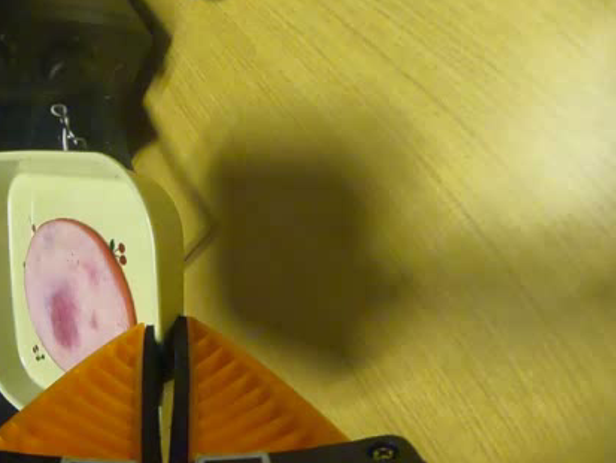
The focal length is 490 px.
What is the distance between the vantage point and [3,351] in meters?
0.215

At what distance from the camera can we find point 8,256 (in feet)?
0.695

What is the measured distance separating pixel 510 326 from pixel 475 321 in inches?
0.72

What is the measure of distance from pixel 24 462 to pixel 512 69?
0.692 feet

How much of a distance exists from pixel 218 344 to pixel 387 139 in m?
0.143

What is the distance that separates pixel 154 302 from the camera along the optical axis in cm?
13.9

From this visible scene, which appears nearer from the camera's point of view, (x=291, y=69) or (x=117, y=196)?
(x=117, y=196)

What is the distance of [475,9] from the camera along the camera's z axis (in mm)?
182

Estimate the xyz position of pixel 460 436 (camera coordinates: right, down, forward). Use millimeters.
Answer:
(87, 122, 224)

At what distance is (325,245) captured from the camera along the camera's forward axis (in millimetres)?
268

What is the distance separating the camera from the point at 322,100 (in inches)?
9.85

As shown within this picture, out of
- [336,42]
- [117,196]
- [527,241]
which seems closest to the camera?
[117,196]

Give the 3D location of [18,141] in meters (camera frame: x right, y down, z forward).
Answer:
(-0.231, -0.077, 0.332)

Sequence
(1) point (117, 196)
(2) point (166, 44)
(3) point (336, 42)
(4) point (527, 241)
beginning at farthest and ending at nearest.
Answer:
(2) point (166, 44) → (3) point (336, 42) → (4) point (527, 241) → (1) point (117, 196)

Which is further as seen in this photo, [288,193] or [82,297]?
[288,193]

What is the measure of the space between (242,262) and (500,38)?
0.217m

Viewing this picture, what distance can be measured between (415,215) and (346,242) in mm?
45

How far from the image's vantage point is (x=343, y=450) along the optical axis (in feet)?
0.272

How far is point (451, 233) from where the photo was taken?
217 millimetres

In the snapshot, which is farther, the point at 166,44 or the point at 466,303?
the point at 166,44

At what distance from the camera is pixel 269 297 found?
0.307m

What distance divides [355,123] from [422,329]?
0.397ft

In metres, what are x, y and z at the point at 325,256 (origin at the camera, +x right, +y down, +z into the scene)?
(0.010, 0.016, 0.270)
